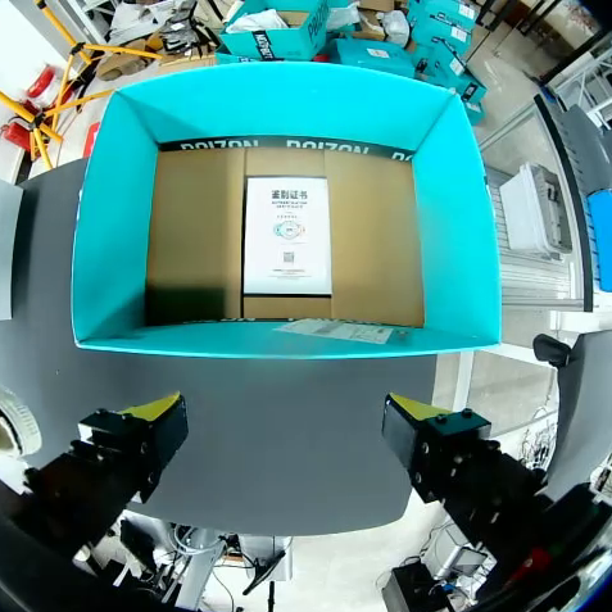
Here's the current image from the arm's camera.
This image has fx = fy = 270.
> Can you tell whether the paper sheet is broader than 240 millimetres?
no
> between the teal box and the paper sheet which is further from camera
the paper sheet
